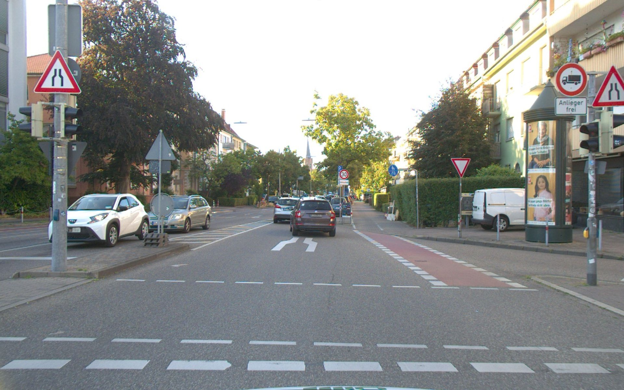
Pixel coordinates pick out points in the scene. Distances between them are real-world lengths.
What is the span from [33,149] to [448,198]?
24.9 m

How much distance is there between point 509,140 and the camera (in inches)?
1373

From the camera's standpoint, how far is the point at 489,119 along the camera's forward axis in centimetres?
3977

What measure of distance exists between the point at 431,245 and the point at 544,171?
461cm

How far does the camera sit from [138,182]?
147 feet

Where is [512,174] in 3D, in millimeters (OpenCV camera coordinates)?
(11046, -929, 29650)

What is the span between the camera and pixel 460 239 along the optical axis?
20.0 meters

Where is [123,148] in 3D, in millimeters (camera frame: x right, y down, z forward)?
(-14451, -3104, 39241)

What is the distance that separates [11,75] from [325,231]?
1258 inches

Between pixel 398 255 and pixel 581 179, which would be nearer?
pixel 398 255

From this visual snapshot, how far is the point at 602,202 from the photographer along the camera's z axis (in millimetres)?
22667

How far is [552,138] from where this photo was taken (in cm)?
1800

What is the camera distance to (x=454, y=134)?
118ft

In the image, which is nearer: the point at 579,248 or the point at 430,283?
the point at 430,283

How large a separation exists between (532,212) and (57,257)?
594 inches

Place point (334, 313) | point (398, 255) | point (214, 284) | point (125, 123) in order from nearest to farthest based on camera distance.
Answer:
point (334, 313)
point (214, 284)
point (398, 255)
point (125, 123)

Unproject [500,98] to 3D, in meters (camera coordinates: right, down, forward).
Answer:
(12.98, -6.25, 37.04)

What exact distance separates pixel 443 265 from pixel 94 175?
35.5m

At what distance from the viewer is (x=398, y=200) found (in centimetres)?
3484

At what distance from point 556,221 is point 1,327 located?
16798mm

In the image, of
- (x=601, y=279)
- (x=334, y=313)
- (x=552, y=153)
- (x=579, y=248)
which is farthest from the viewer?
(x=552, y=153)

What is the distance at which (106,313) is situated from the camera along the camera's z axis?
268 inches

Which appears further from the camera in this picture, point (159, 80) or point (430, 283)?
point (159, 80)
